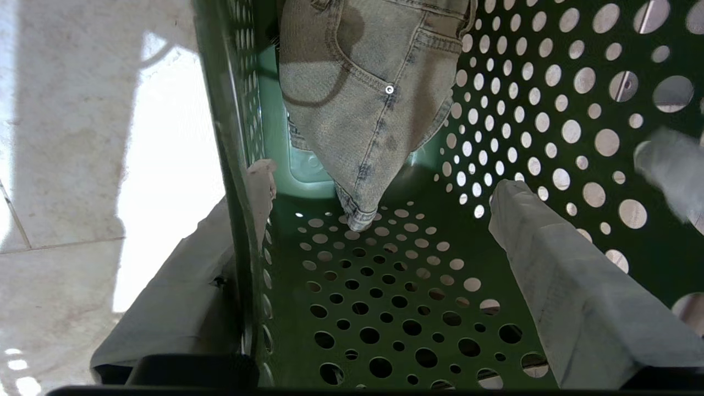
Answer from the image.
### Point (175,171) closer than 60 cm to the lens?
Yes

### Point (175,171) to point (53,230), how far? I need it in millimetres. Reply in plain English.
The distance separating point (175,171) and point (53,230) is roughly 152 mm.

